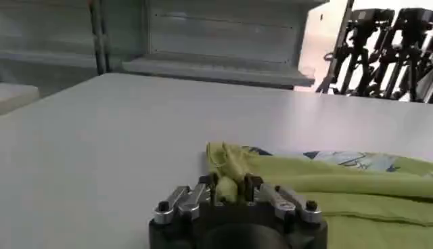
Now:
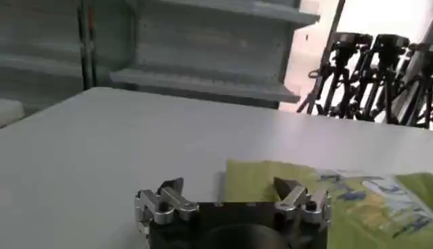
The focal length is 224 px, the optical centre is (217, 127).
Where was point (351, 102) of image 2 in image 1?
[370, 84]
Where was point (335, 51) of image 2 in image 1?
[352, 31]
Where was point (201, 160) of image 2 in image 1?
[209, 135]
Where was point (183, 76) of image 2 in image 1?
[194, 64]
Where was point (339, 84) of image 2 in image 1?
[357, 65]
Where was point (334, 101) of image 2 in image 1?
[352, 84]
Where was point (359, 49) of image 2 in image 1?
[379, 26]
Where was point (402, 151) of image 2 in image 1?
[424, 127]
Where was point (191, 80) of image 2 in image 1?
[203, 67]
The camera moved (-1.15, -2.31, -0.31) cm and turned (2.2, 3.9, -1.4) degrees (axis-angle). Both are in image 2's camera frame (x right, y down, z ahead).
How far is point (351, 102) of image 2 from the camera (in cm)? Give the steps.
Match in image 1: (370, 84)
Lens distortion: small
Corrected for the turn = (370, 84) rotated by (-2.2, -3.9, 1.4) degrees = (349, 98)
Disparity in y = 98 - 102 = -4 px, too small to triangulate
Depth by eye ~ 125.8 cm
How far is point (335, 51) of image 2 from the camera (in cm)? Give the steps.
Match in image 1: (352, 31)
Lens distortion: small
Corrected for the turn = (352, 31) rotated by (-2.2, -3.9, 1.4) degrees = (332, 47)
Disparity in y = 47 - 51 = -4 px, too small to triangulate
Depth by eye ~ 124.1 cm
